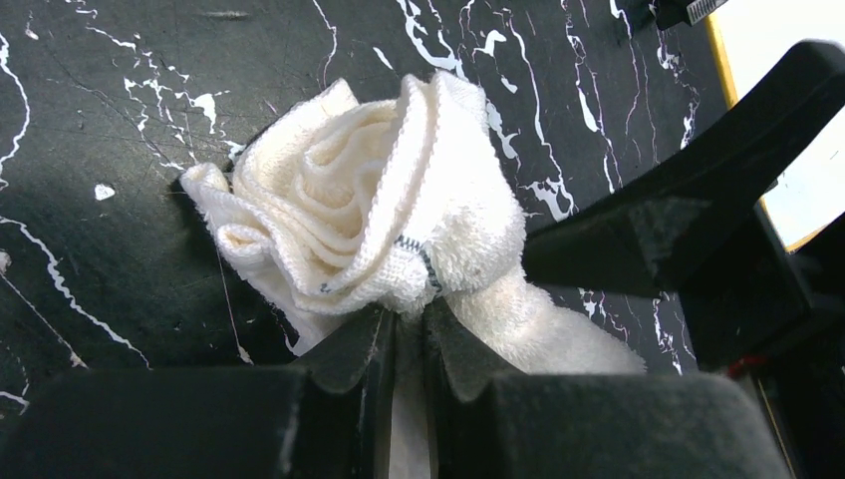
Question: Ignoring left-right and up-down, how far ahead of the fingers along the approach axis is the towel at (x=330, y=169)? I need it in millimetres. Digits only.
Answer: 10

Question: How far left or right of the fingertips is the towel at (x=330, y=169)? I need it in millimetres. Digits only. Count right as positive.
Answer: -21

